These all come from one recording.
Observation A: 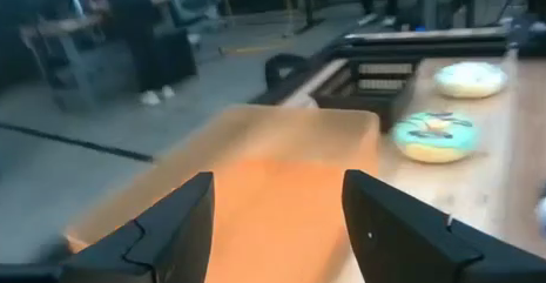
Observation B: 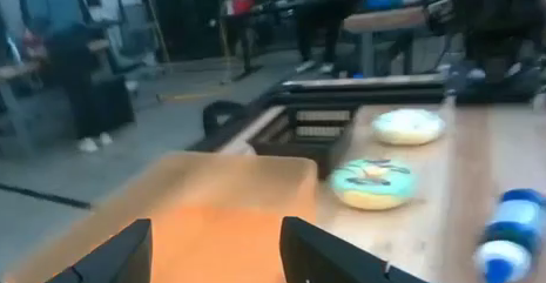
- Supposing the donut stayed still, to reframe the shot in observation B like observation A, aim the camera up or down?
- down
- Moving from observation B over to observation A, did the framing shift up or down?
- down
